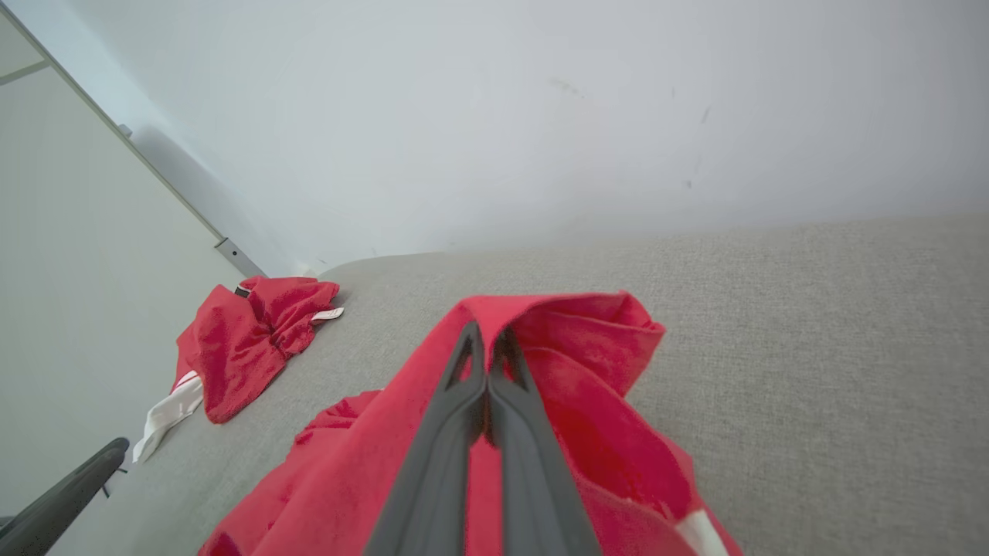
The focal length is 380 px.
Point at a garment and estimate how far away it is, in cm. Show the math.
Pixel: (249, 330)
Opposite edges: (207, 298), (285, 362)
Apparent span = sqrt((285 - 207)^2 + (362 - 298)^2) = 101 px
True span ≈ 10.8 cm
Depth = focal length * true span / apparent span = 380 * 10.8 / 101 = 40.6 cm
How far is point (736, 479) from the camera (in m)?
0.164
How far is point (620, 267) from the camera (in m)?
0.307
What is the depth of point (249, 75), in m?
0.705
